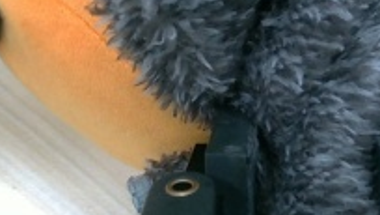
Work out which of pixel [105, 204] and pixel [272, 163] is closer to the camera.
A: pixel [105, 204]
B: pixel [272, 163]
B
camera distance: pixel [342, 142] less than pixel [92, 202]?
A: Yes
B: No
A
Find which of pixel [160, 193] and pixel [103, 212] lies farther from the camera.
A: pixel [160, 193]
B: pixel [103, 212]
B
How far into the scene is pixel [244, 8], counting from the camera?
A: 14 millimeters
B: 44 millimeters
C: 25 millimeters
D: 78 millimeters
D
How distant is pixel [272, 163] from pixel [103, 212]?
A: 63 millimeters
B: 17 millimeters
C: 122 millimeters
D: 33 millimeters
C
